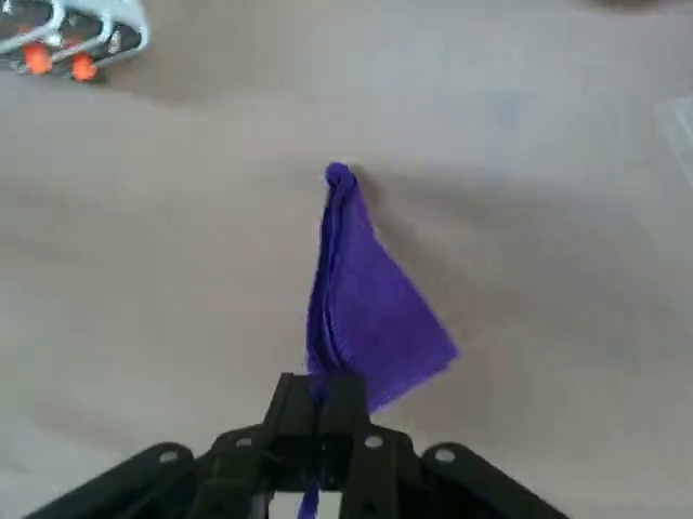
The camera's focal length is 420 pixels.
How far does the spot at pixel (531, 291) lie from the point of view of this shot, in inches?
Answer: Roughly 16.3 inches.
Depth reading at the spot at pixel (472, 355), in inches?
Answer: Roughly 17.7 inches.
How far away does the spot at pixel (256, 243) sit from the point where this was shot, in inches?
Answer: Roughly 18.3 inches.
